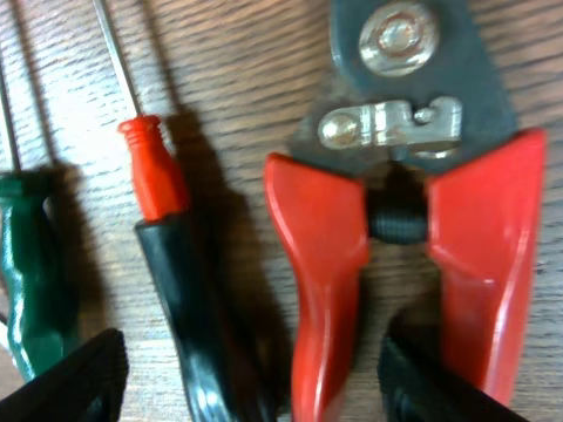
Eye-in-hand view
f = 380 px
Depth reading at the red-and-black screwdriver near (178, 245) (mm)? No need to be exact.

85 millimeters

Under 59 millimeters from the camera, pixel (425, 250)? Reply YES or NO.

NO

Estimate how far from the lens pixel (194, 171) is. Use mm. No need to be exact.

96 millimeters

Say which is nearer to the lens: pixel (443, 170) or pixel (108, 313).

pixel (443, 170)

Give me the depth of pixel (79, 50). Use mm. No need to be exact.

93 millimeters

